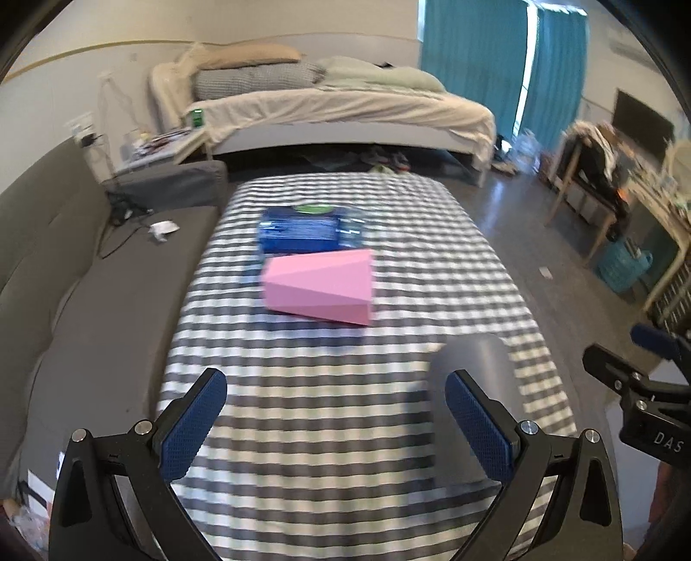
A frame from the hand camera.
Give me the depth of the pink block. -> 21.5 centimeters
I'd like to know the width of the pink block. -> 5.6 centimeters
